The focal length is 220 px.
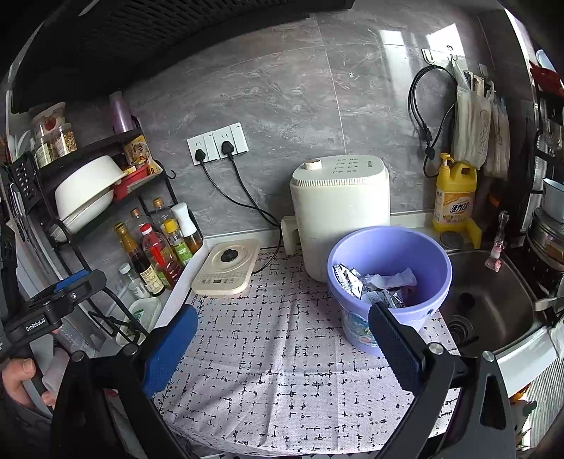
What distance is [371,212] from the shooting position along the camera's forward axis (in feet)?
1.191

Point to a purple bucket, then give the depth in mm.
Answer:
(433, 300), 209 mm

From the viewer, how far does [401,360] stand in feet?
0.233

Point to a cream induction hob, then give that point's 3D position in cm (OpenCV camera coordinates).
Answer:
[225,267], at (-16.3, 7.2, 59.9)

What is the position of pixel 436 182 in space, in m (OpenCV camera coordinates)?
(0.443, -0.173, 0.488)

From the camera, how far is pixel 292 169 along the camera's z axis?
0.571 metres

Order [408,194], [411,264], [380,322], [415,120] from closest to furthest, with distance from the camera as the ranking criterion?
1. [380,322]
2. [411,264]
3. [415,120]
4. [408,194]

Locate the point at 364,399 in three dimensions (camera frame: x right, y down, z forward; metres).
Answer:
(0.131, 0.251, 0.260)

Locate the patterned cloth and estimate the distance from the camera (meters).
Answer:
[282, 352], 0.375 meters

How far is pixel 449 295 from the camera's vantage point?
0.499 meters

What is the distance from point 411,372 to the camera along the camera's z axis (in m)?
0.061

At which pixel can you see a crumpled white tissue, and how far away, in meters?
(390,278), 0.364 meters

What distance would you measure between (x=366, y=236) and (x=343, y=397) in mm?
281

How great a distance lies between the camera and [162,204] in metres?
0.604

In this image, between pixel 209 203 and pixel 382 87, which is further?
pixel 209 203

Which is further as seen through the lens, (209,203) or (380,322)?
(209,203)

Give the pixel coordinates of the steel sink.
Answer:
[490, 300]

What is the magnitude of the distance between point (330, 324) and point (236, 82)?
622mm

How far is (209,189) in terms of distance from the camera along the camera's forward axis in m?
0.632

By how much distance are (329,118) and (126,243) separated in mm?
646

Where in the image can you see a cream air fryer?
(338, 208)

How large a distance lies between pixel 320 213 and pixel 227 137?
0.348 meters

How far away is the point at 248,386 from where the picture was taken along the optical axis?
0.321m
